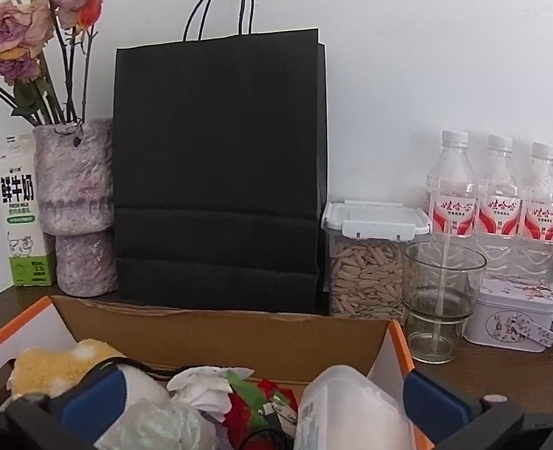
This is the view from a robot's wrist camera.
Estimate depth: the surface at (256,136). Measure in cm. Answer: 45.1 centimetres.
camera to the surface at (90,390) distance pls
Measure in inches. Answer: 3.7 inches.
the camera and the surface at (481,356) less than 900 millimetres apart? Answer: Yes.
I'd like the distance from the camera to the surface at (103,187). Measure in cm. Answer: 52.3 centimetres.
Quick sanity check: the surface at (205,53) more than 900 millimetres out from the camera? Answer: No.
